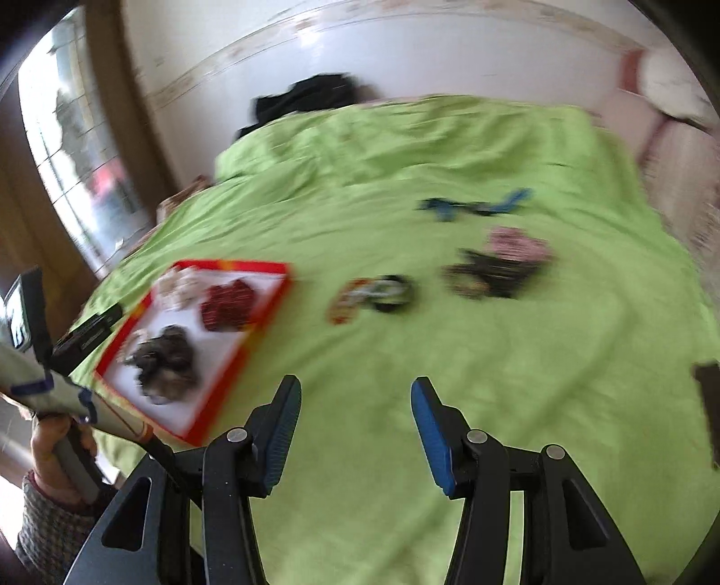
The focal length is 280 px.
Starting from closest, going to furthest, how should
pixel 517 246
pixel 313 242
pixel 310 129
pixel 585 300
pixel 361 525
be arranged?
pixel 361 525
pixel 585 300
pixel 517 246
pixel 313 242
pixel 310 129

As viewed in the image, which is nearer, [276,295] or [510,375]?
[510,375]

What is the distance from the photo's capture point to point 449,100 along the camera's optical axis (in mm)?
457

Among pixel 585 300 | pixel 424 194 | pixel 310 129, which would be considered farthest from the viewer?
pixel 310 129

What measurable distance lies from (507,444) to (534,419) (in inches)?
1.50

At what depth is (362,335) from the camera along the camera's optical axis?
29.9 cm

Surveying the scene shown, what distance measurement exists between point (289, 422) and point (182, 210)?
2.610 feet

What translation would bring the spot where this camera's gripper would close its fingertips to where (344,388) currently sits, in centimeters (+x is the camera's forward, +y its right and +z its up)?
(12.8, -1.2, -3.9)

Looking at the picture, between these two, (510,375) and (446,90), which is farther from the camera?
(446,90)

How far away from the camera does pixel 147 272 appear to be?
1.558ft

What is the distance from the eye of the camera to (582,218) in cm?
34.2

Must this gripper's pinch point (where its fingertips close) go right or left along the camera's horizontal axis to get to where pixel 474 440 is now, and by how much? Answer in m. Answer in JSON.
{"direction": "right", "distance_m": 0.040}

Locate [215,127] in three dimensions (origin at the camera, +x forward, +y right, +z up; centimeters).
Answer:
(88.1, -59.7, 78.2)

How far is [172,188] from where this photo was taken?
1.046 meters

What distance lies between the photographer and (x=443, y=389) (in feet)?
0.784

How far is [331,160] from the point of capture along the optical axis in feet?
1.895

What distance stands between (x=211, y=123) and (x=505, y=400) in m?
1.333

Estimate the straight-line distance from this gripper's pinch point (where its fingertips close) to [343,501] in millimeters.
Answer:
126

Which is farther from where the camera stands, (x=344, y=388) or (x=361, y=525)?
(x=344, y=388)

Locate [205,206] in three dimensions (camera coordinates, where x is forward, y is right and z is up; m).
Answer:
(0.621, -0.396, 0.274)

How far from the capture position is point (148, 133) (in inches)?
31.84

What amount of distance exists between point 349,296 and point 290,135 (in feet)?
1.819

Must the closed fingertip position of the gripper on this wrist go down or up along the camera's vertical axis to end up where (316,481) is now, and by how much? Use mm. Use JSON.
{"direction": "down", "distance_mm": 104}

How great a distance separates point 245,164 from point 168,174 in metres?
0.717

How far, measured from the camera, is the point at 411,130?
49.4 centimetres

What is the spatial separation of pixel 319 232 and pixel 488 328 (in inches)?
12.50

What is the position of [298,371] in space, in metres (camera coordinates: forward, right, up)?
(0.278, -0.058, -0.064)
